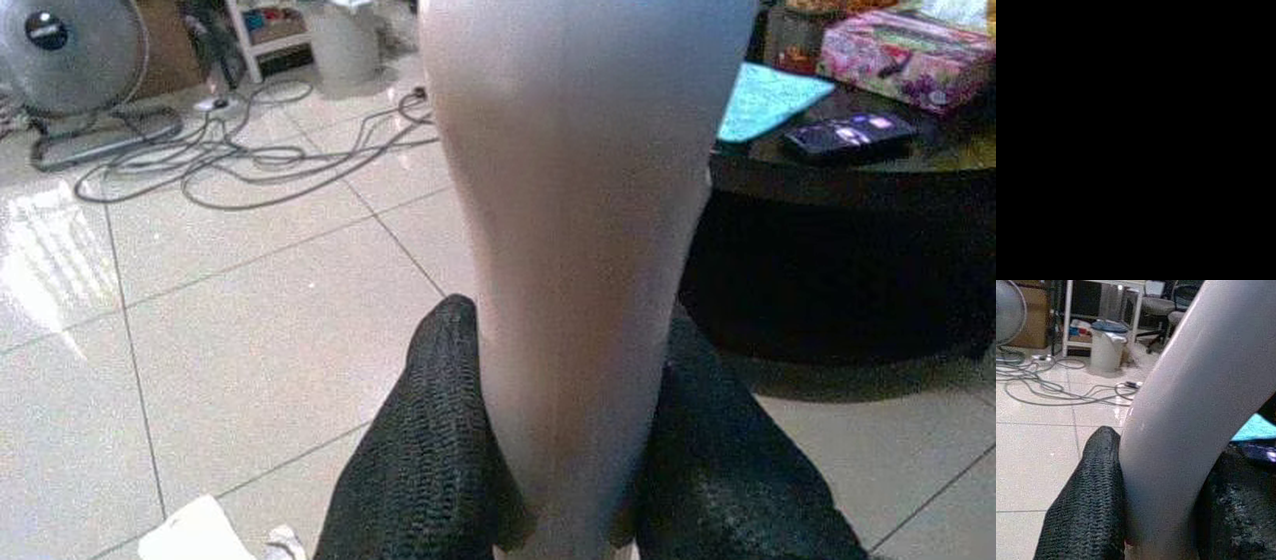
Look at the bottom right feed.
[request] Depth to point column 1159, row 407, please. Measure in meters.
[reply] 0.067 meters.
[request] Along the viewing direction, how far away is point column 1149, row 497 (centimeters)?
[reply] 7.1 centimeters.
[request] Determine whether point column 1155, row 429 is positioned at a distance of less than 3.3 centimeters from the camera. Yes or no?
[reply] No.
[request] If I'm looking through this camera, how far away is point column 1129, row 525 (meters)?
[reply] 0.077 meters.
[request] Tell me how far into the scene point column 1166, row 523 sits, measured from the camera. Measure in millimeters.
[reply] 74 millimeters.
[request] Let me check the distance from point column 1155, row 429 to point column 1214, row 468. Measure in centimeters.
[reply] 1.7 centimeters.
